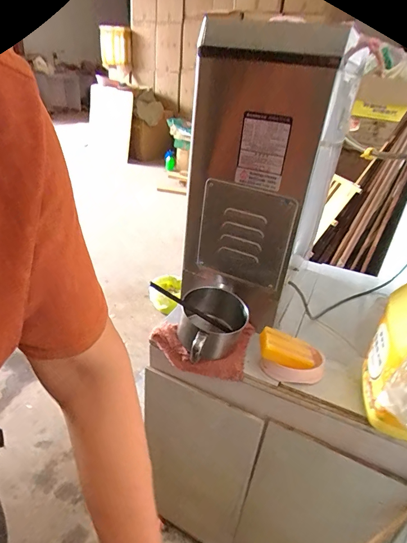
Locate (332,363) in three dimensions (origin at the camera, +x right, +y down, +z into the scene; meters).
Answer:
(0.297, 0.213, 0.794)

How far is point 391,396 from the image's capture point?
496mm

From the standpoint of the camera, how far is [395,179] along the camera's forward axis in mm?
1967

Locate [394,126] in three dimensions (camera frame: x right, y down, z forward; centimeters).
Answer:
(134.1, -101.4, 241.4)

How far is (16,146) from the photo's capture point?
0.22m

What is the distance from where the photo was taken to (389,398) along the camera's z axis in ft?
1.63

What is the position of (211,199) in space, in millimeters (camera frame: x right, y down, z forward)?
(18, -160, 762)

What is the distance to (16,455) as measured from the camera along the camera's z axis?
1297 mm

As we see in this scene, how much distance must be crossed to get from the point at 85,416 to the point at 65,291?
13.9 centimetres

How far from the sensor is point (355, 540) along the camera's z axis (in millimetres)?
795

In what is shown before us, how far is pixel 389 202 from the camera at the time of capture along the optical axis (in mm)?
2011

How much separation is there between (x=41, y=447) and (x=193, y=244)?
1079 millimetres

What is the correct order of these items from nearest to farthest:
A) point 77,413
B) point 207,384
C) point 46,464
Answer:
point 77,413
point 207,384
point 46,464

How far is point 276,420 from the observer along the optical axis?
0.76m

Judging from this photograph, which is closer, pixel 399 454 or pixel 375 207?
pixel 399 454

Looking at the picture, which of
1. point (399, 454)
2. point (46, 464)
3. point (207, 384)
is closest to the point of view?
point (399, 454)

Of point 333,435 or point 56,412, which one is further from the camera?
point 56,412

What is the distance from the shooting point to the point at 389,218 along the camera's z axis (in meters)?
2.12

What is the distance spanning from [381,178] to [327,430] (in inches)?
69.94

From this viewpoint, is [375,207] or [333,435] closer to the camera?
[333,435]

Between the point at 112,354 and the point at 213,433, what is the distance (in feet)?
2.13

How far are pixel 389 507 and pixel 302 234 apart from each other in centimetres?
83.3

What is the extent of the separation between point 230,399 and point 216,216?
0.42 metres
